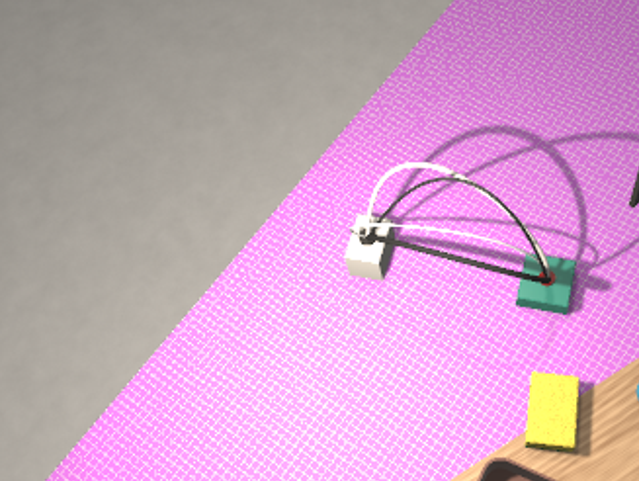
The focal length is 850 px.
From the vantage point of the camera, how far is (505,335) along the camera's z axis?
1264mm

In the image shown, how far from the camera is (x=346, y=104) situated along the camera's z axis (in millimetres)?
2335

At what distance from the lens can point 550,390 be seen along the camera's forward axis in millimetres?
1176

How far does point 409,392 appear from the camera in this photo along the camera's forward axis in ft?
4.095

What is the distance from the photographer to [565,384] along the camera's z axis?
1175 mm

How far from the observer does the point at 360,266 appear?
1323mm

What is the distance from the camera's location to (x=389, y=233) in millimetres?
1334

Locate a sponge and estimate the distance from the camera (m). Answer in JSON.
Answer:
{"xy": [552, 411], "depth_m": 1.160}
